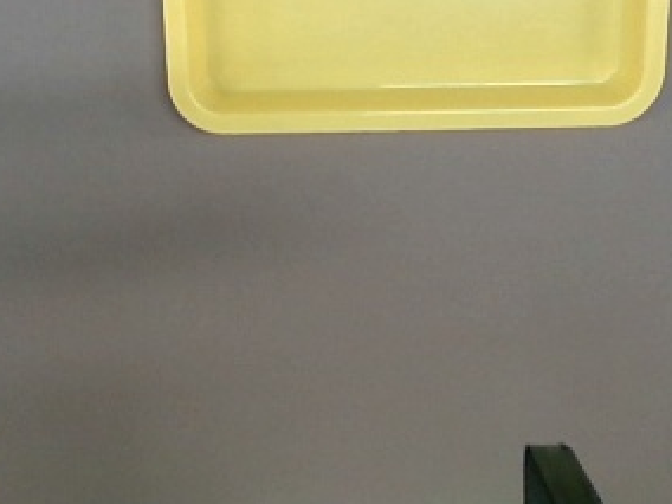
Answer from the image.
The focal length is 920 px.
Find the distance between the spot at pixel column 663, row 455 and the spot at pixel column 668, row 126. Measure in cm. -> 26
Tell me how far into the scene the spot at pixel column 417, row 285 sits, measured from the camera. Measure in cm. -> 68
Report the point-to-point distance between the spot at pixel column 417, row 285 and the spot at pixel column 547, row 124. Measure in cm. -> 15
Estimate the distance from the camera to the spot at pixel column 583, row 415. Measure in cm. -> 72
What's the camera depth reading for the spot at pixel column 547, row 124? Measure in cm. -> 62
